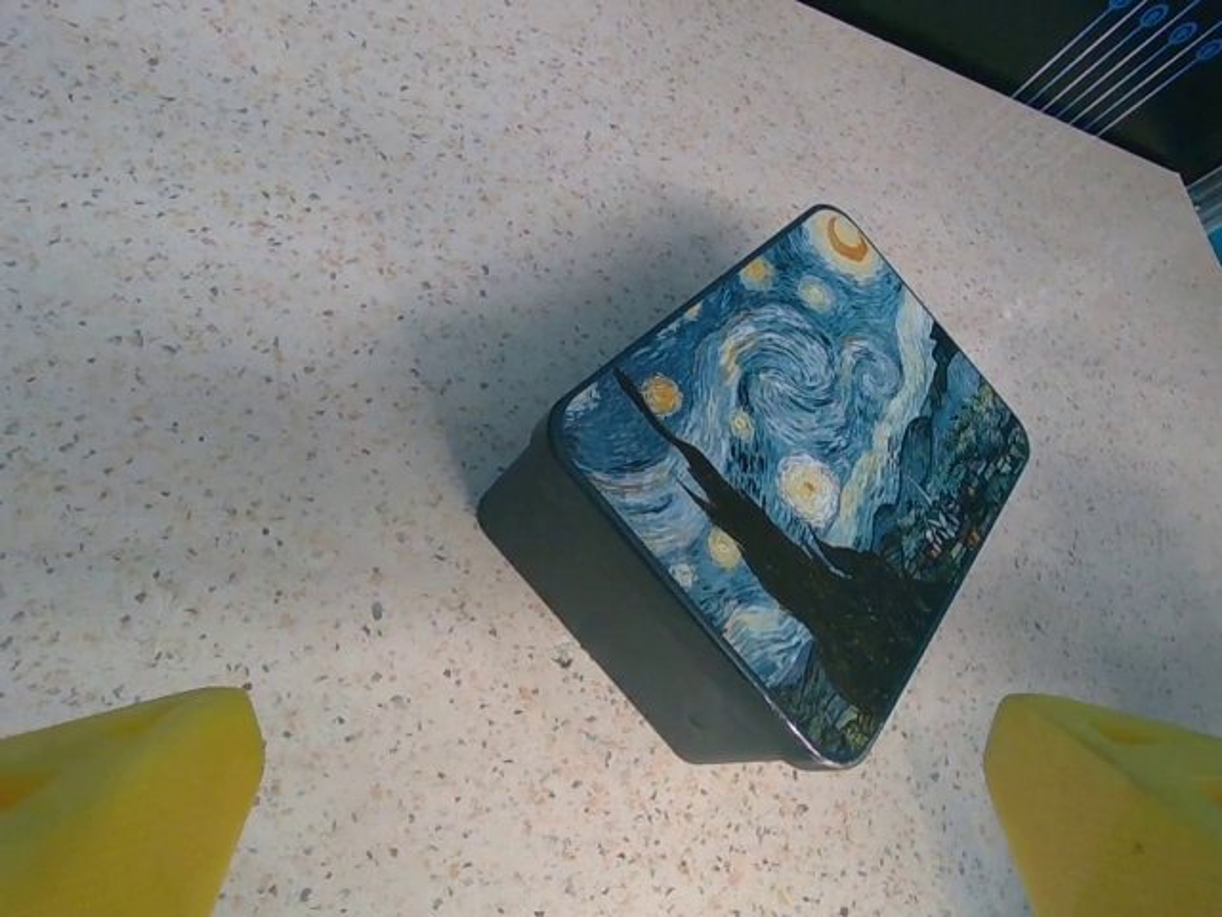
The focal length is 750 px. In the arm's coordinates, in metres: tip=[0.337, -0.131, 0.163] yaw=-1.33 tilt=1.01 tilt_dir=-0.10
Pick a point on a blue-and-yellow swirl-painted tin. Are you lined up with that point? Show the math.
Blue-and-yellow swirl-painted tin: pixel (793, 480)
Spot straight below the gripper: (382, 776)
Gap right in the image ≈ 0.097 m
Gap up in the image ≈ 0.083 m
Image right, in the arm's axes = (cos(yaw), sin(yaw)) = (cos(-1.33), sin(-1.33)) = (0.238, -0.971)
Image up, in the arm's axes = (-sin(yaw), cos(yaw)) = (0.971, 0.238)
Move = gap right * image right + gap up * image up = 0.097 * (0.238, -0.971) + 0.083 * (0.971, 0.238) = (0.104, -0.074) m
New position = tip + move = (0.337, -0.131) + (0.104, -0.074) = (0.441, -0.205) m
Distance to move = sqrt(0.104^2 + (-0.074)^2) = 0.128 m
Lined up (within 0.02 m)? 0.128 >= 0.02, so no
